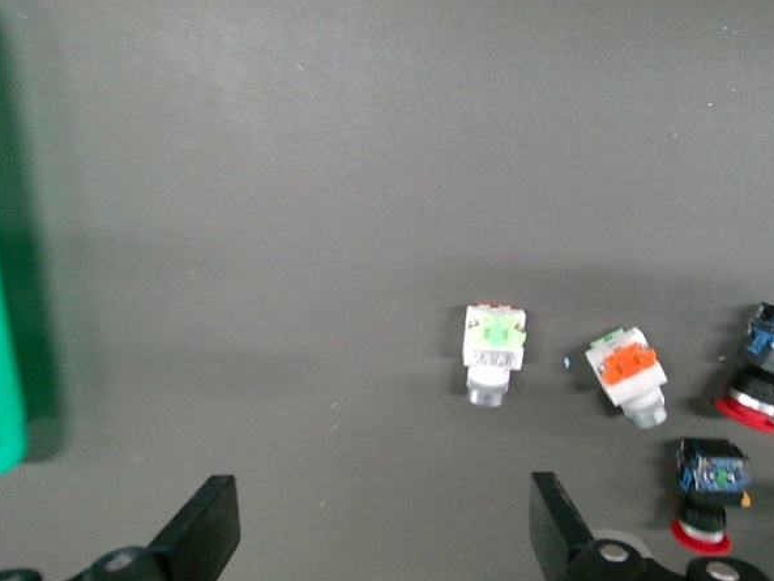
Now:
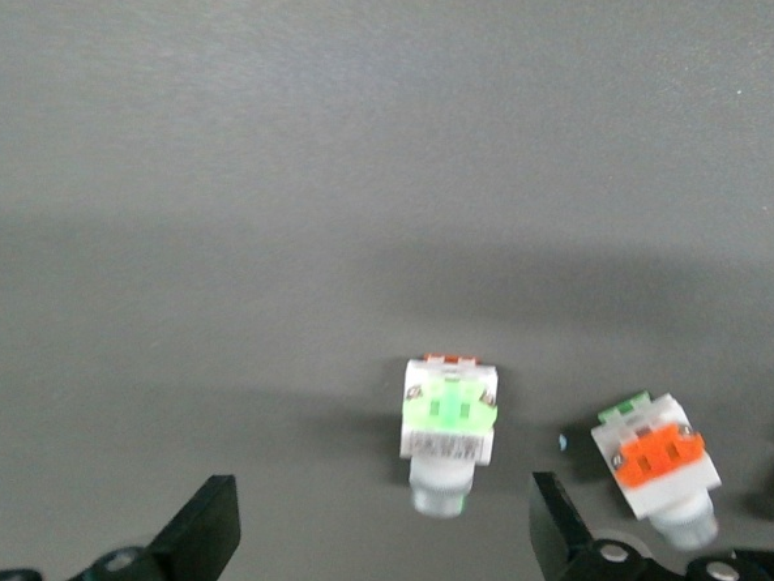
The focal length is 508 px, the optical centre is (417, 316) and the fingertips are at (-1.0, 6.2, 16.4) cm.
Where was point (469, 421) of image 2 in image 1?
[508, 341]
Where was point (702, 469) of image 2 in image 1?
[655, 372]
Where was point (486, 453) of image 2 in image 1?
[518, 363]
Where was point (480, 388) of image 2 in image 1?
[515, 320]
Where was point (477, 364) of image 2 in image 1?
[511, 308]
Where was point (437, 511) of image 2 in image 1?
[485, 403]
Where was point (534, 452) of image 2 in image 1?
[548, 368]
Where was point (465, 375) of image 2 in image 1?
[504, 313]
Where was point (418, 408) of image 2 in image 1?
[476, 333]
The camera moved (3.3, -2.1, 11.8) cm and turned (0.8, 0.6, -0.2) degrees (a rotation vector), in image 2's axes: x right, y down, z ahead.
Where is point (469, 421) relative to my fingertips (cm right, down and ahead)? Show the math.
Same point in image 1: (508, 341)
Lens distortion: small
Without the rotation = (508, 341) rotated by (-0.8, -0.6, 0.2) degrees = (502, 348)
Parallax in y = 348 - 421 = -73 px
Pixels from centre = 348 - 316 = 32 px
Depth = (focal length · move down - pixels from centre · move ahead) / parallax = (508 · (-2.1) - 32 · 11.8) / (-73) = (-1066.8 - 377.6) / (-73) = -1444.4 / (-73) = 19.8 cm
Right of the camera = (x - centre x) · depth / focal length = (469 - 417) · 19.8 / 508 = 2.0 cm
Down from the camera = (y - centre y) · depth / focal length = (421 - 316) · 19.8 / 508 = 4.1 cm
Offset = (right, down, depth) - fingertips = (2.0, 4.1, 19.8) - (-1.0, 6.2, 16.4) = (3.0, -2.1, 3.4) cm
Between the fingers? no
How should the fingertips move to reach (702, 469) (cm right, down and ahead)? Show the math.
Same point in image 1: (655, 372)
Lens distortion: small
Without the rotation = (655, 372) rotated by (-0.8, -0.6, 0.2) degrees = (649, 380)
Parallax in y = 380 - 469 = -89 px
Pixels from centre = 380 - 316 = 64 px
Depth = (focal length · move down - pixels from centre · move ahead) / parallax = (508 · (-2.1) - 64 · 11.8) / (-89) = (-1066.8 - 755.2) / (-89) = -1822 / (-89) = 20.5 cm
Right of the camera ≈ 11.7 cm
Down from the camera ≈ 6.2 cm
Offset = (right, down, depth) - fingertips = (11.7, 6.2, 20.5) - (-1.0, 6.2, 16.4) = (12.7, 0.0, 4.1) cm
Between the fingers? no
